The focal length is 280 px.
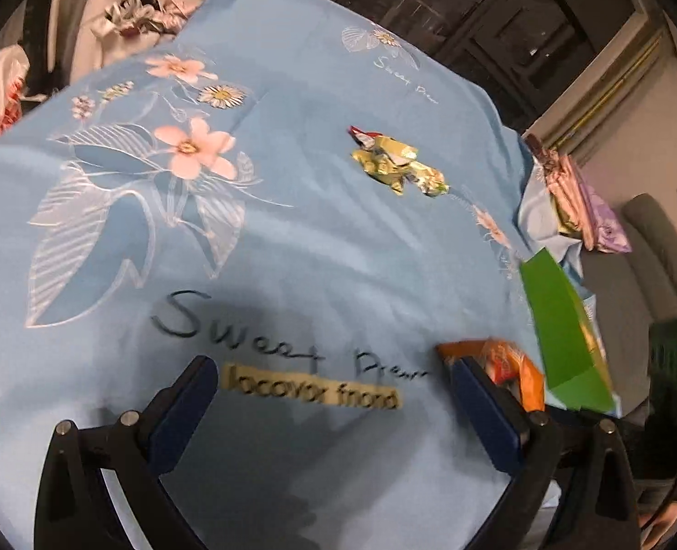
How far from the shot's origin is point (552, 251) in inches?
24.56

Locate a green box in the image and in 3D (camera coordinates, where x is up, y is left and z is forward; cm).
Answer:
(565,335), at (-8.3, -31.6, 28.7)

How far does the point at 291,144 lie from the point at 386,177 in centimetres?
11.7

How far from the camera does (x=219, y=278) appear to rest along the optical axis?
14.5 cm

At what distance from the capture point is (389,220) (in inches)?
11.02

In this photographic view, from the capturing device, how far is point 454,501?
12.7cm

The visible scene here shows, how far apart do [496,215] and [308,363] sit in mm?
612

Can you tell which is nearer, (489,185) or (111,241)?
(111,241)

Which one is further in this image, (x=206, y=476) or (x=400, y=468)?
(x=400, y=468)

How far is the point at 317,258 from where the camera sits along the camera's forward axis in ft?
0.64

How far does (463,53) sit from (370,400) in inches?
55.76

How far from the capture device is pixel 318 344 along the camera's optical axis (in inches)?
6.12

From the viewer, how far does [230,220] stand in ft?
0.56

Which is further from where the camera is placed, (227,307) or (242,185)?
(242,185)

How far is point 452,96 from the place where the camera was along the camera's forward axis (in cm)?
52.9

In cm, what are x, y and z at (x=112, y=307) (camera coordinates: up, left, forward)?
(-1.5, 10.7, 10.0)

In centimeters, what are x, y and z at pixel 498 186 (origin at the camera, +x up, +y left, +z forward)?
(23.8, -43.0, 63.8)

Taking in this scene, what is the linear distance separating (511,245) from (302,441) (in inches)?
21.84
